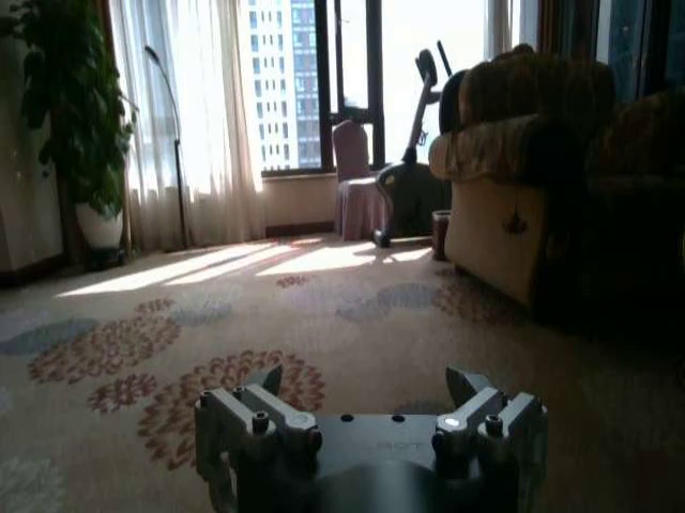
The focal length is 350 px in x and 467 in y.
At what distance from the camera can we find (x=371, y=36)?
3856 millimetres

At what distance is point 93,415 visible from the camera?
1094 mm

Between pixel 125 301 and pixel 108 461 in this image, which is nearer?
pixel 108 461

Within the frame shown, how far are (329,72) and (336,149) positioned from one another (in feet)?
2.23

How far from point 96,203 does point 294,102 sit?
6.693 feet

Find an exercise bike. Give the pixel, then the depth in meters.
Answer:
(412, 160), 3.141 meters

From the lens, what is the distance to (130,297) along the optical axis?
216.7 cm

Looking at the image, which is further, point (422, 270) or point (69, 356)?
point (422, 270)

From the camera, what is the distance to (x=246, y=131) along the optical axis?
357.2 centimetres

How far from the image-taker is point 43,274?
2833 millimetres

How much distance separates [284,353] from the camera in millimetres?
1395

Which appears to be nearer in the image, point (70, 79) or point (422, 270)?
point (422, 270)

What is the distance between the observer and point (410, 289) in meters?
2.02

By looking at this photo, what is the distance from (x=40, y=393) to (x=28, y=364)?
29.4 centimetres

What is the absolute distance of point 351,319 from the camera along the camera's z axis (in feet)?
5.50

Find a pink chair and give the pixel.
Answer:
(356, 177)

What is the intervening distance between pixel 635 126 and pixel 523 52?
67.2cm

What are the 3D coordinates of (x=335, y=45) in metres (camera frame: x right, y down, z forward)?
(-0.125, -1.764, 3.807)

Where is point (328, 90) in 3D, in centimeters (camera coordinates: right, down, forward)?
(-21.1, -142.3, 389.0)
